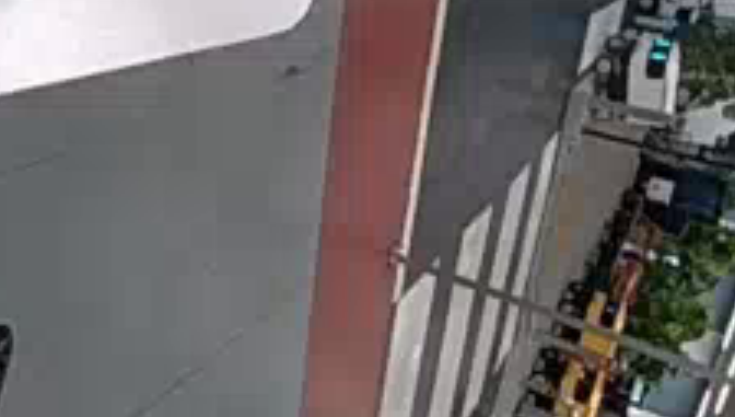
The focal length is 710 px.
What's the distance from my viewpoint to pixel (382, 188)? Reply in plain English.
Pixel (382, 188) is at a depth of 3.03m.
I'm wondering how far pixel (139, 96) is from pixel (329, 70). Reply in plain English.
The Euclidean distance from pixel (329, 70) to pixel (139, 96) measures 0.88m.
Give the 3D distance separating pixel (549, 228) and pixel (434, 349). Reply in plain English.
Pixel (549, 228) and pixel (434, 349) are 3.06m apart.
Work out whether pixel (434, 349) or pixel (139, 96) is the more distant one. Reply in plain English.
From the camera's viewpoint, the farther of pixel (434, 349) and pixel (139, 96) is pixel (434, 349).
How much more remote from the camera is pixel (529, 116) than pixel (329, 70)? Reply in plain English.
Pixel (529, 116) is farther from the camera than pixel (329, 70) by 2.98m.
